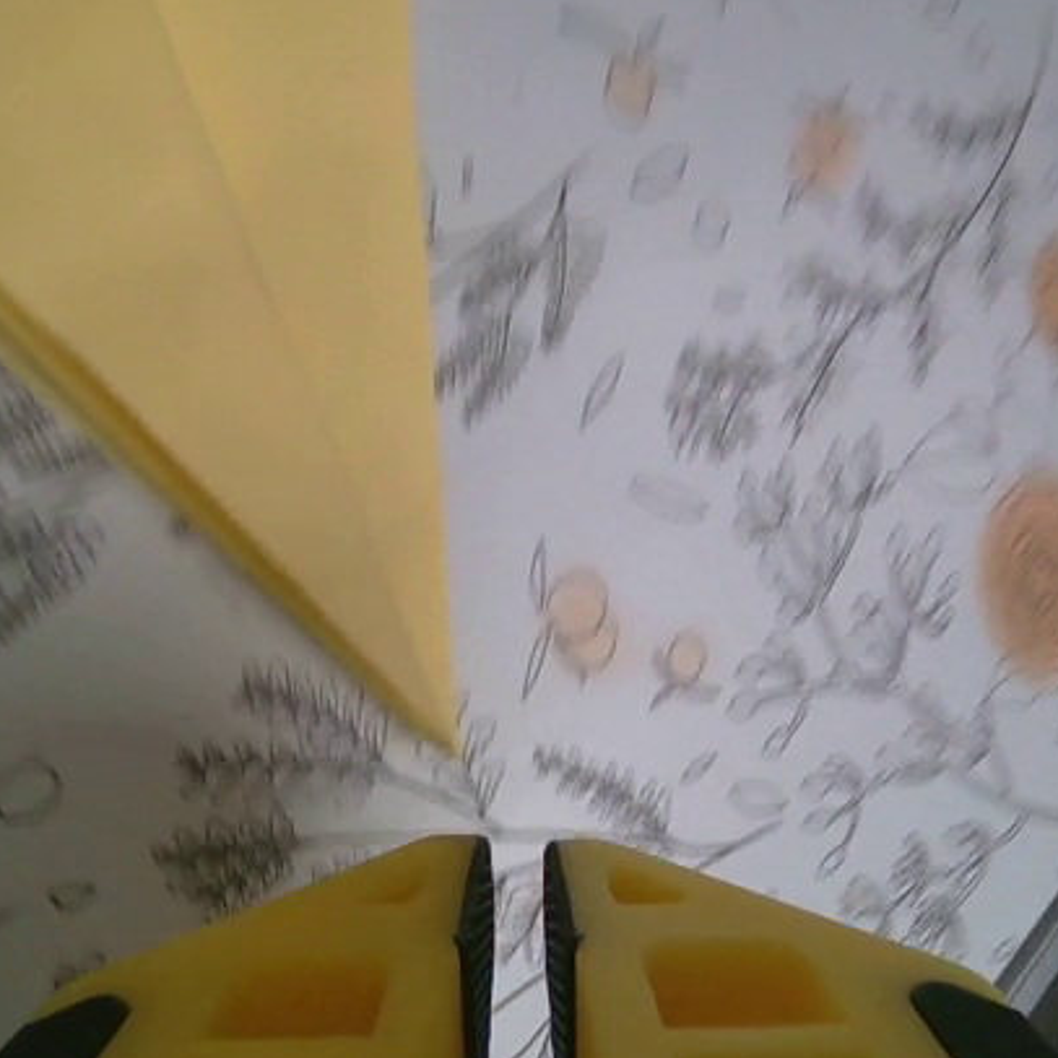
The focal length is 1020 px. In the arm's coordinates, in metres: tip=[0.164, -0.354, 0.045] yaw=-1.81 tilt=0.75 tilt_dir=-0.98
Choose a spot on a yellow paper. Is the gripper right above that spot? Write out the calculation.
Yellow paper: pixel (118, 107)
Going straight down, the gripper lands at: (379, 821)
Gap right in the image ≈ -0.031 m
Gap up in the image ≈ 0.080 m
Image right, in the arm's axes = (cos(yaw), sin(yaw)) = (cos(-1.81), sin(-1.81)) = (-0.237, -0.972)
Image up, in the arm's axes = (-sin(yaw), cos(yaw)) = (0.972, -0.237)
Move = gap right * image right + gap up * image up = -0.031 * (-0.237, -0.972) + 0.080 * (0.972, -0.237) = (0.085, 0.011) m
Target = tip + move = (0.164, -0.354) + (0.085, 0.011) = (0.249, -0.343) m
Distance to move = sqrt(0.085^2 + 0.011^2) = 0.086 m
Lined up (within 0.02 m)? 0.086 >= 0.02, so no
